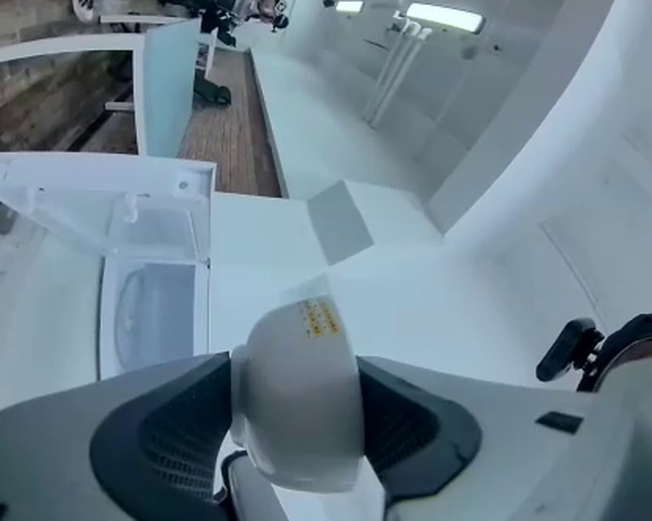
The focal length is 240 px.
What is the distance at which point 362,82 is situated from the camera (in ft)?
9.02

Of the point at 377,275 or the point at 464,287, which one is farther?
the point at 464,287

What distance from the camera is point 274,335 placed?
99 millimetres

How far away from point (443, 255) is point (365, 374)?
1.27 m

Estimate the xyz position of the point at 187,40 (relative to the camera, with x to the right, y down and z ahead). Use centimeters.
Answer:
(-73.1, -121.6, 84.3)

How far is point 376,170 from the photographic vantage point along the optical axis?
1768 millimetres

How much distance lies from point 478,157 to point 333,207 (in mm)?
710

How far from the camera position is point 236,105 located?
182.0 cm

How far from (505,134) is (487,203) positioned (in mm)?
325

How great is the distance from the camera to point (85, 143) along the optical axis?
3.299ft

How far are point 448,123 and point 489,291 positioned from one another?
1.59 meters

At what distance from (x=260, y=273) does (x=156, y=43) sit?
0.96m

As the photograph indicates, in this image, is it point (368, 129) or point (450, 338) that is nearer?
point (450, 338)

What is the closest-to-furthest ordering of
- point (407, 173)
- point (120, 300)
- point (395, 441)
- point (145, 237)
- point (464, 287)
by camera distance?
point (395, 441) < point (145, 237) < point (120, 300) < point (464, 287) < point (407, 173)

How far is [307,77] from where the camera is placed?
9.489 ft

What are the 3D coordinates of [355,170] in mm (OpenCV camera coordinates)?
(224, -643, 1629)

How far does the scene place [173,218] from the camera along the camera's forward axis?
226 mm

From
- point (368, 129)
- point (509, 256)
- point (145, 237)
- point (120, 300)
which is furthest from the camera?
point (368, 129)

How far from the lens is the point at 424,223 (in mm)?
1147

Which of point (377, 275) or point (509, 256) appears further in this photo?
point (509, 256)

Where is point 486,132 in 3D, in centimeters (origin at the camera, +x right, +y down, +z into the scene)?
(73.8, -55.0, 89.1)

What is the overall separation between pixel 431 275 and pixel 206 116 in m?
1.97

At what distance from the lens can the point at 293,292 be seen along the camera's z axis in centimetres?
99.3
